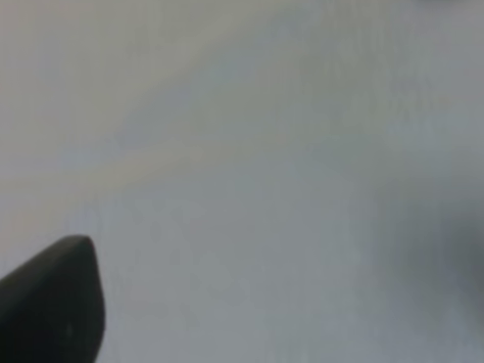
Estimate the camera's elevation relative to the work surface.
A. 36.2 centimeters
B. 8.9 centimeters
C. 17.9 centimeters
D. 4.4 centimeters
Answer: A.
